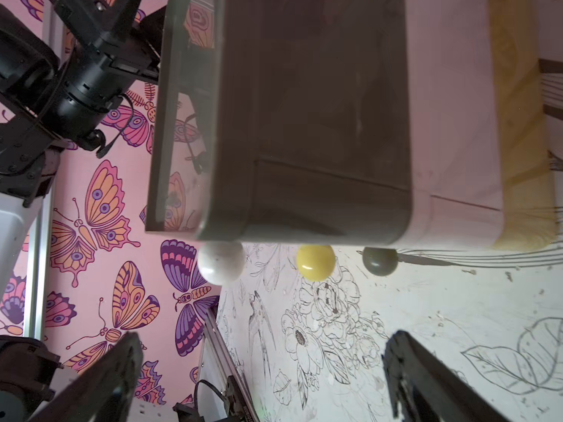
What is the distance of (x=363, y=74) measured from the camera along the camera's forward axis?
8.2 centimetres

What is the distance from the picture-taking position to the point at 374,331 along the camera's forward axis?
27.2cm

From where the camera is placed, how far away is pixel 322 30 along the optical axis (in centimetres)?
7.4

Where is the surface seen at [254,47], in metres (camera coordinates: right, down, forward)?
(-0.007, -0.038, 0.062)

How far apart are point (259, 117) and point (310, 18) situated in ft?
0.11

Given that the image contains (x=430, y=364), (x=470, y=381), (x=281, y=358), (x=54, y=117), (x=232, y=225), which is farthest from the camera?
(x=281, y=358)

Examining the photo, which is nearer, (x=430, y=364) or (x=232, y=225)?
(x=232, y=225)

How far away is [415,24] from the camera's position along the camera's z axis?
10.0 centimetres

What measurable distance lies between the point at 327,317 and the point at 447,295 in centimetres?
14.8

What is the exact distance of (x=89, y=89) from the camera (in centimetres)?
23.0

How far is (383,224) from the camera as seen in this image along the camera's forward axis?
0.09 m

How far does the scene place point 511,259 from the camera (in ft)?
0.61

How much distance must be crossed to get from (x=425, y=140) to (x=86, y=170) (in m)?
0.64

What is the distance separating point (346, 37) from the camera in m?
0.08

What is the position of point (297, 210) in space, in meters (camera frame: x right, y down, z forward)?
(0.004, 0.000, 0.068)

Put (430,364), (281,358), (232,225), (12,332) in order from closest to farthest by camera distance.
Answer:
(232,225) < (430,364) < (281,358) < (12,332)

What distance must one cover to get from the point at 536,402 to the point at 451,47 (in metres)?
0.20

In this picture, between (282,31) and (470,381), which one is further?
(470,381)

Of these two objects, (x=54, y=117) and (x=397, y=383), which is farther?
(x=54, y=117)

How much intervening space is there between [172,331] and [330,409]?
533mm

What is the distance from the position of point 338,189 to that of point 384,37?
0.06m

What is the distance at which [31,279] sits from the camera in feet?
1.66

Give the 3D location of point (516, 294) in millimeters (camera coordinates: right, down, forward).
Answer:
(155, 51, 183)
